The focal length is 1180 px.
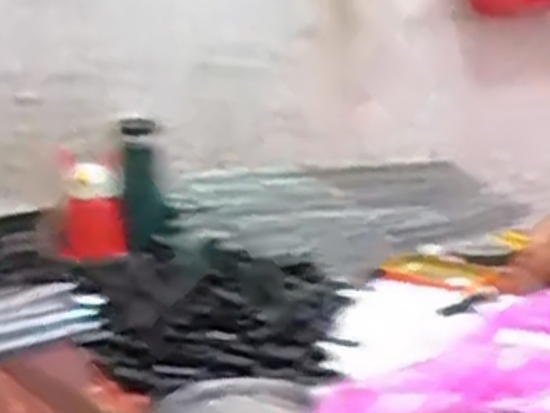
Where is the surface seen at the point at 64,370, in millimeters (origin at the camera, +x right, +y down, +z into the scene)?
(-207, 160, 1139)

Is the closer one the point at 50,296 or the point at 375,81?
the point at 50,296

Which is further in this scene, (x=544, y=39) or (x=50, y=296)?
(x=544, y=39)

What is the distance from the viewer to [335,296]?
125.5cm

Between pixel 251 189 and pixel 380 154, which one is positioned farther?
pixel 380 154

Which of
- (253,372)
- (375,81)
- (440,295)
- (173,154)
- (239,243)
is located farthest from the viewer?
(375,81)

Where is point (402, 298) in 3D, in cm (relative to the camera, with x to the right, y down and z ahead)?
(13.5, 9.8, 126.2)

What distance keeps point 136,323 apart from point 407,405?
59.3 cm

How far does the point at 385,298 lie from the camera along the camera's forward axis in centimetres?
125.5

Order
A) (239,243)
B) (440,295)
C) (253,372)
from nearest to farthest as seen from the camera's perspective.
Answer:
(253,372) < (440,295) < (239,243)

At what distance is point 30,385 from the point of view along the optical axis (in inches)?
44.46

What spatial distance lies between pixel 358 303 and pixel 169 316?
0.677 feet

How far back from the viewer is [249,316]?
118.3 centimetres

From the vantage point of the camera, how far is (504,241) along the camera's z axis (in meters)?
1.435

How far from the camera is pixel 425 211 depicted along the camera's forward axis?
5.375 ft

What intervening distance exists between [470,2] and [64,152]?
2.108 feet

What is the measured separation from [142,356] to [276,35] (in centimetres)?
73.5

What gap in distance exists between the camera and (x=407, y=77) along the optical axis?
5.932 feet

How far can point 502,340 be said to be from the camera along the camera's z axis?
0.690 metres

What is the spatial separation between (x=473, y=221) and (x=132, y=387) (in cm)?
69.0

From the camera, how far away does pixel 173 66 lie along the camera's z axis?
5.578 ft

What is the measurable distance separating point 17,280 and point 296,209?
0.383 metres

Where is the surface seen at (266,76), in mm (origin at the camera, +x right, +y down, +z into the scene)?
(-12, -175, 1621)
